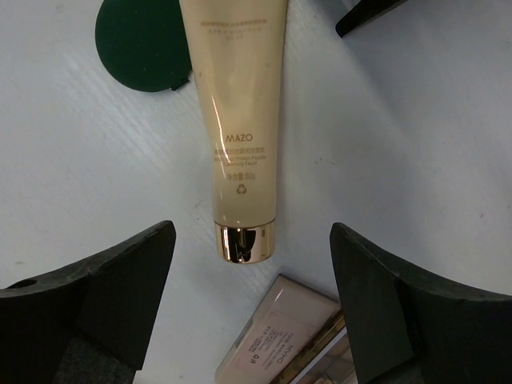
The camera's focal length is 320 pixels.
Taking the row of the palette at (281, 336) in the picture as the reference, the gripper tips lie above it.
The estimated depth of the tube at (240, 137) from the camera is 15 cm.
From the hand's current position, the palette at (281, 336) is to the right.
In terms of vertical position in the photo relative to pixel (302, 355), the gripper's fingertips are further up.
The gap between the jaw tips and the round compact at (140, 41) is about 11 cm.
